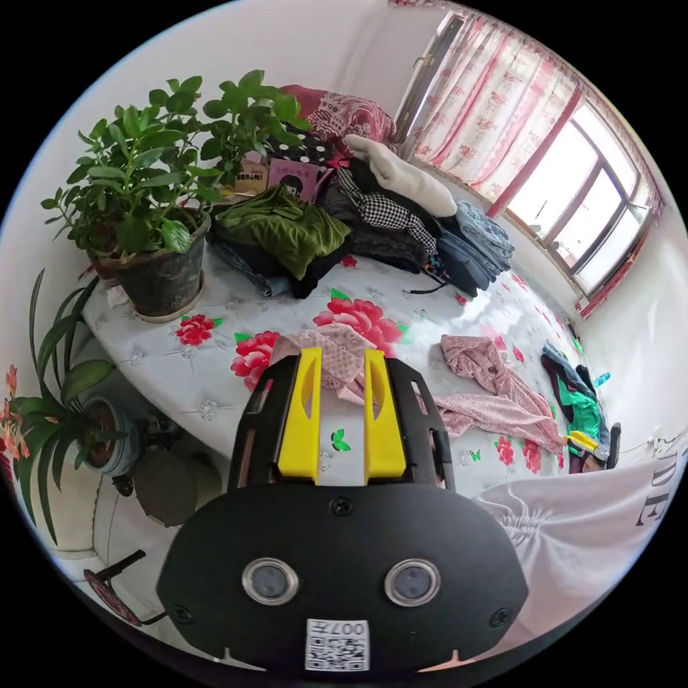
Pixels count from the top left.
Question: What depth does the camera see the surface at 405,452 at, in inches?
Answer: approx. 2.6 in

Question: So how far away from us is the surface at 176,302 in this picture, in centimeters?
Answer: approx. 27.9 cm

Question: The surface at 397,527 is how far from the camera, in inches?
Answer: approx. 1.6 in

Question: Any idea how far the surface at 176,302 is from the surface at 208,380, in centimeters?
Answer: approx. 16.1 cm

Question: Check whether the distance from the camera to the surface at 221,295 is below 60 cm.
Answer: yes

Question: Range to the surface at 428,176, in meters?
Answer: approx. 0.400 m

